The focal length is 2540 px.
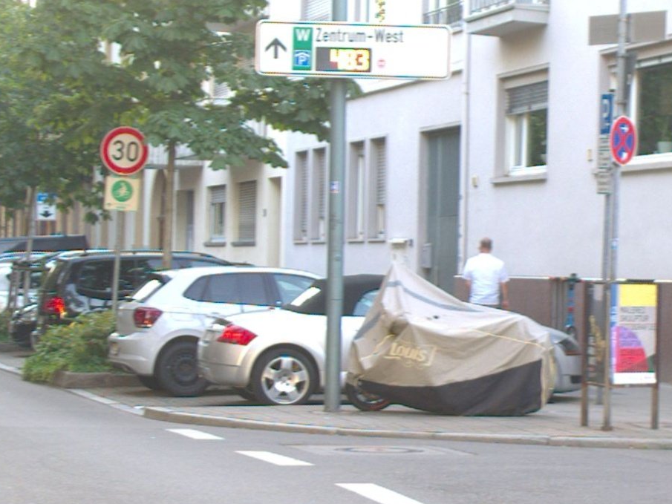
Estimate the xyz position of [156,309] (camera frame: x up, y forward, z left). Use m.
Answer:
(-0.63, 28.06, 1.98)

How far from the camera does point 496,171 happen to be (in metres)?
37.1

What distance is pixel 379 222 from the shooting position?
4433 cm

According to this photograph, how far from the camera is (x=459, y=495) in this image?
15.7 metres

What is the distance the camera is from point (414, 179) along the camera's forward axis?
41.8 metres

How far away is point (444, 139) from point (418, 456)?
69.9ft

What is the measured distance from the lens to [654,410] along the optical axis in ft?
80.5

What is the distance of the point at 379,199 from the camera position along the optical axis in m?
44.3

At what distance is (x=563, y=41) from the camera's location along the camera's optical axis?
34275 mm

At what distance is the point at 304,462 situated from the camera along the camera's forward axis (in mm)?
17892

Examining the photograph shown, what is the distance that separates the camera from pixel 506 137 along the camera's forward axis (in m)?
36.5

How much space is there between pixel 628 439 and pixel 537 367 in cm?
254

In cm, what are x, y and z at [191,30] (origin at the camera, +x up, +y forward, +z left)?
(261, 3011, 170)

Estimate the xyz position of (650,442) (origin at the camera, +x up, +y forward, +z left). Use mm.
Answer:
(-1547, 20876, -2577)
